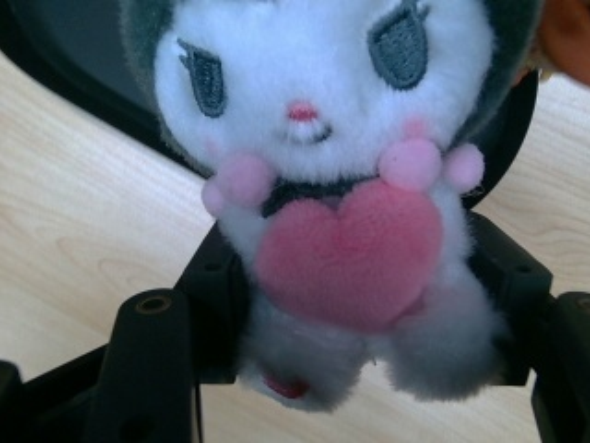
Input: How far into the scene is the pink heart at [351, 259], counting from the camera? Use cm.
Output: Its depth is about 6.2 centimeters.
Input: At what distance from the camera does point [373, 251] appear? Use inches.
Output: Looks like 2.4 inches.
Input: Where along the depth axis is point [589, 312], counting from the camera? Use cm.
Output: Somewhere near 6.3 centimeters.
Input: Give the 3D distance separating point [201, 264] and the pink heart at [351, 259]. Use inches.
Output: Straight line: 1.2 inches.
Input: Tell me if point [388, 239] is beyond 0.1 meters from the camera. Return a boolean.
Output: false
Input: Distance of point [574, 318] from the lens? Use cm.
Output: About 6.2 centimeters.
